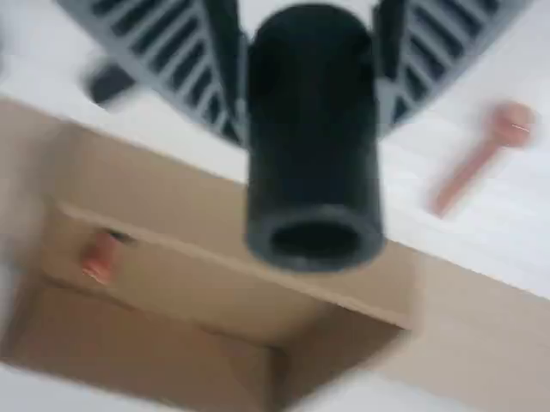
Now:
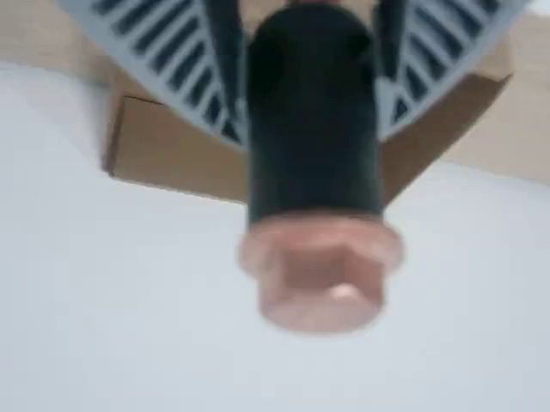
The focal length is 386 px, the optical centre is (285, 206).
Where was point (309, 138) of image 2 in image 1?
moved
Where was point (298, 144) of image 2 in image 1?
moved
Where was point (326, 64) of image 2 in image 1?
moved
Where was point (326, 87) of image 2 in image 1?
moved
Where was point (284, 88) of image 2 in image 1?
moved
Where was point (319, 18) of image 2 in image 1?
moved
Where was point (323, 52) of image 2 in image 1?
moved
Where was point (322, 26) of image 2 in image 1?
moved
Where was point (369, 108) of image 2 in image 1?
on the gripper
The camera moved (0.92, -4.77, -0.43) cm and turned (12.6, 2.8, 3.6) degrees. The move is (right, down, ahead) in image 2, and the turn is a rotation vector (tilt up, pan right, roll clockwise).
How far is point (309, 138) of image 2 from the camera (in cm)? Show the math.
Match in image 1: it moved, so can't triangulate
Depth by eye ~ 10.7 cm
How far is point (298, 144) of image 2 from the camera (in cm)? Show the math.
Match in image 1: it moved, so can't triangulate
Depth by eye ~ 10.7 cm
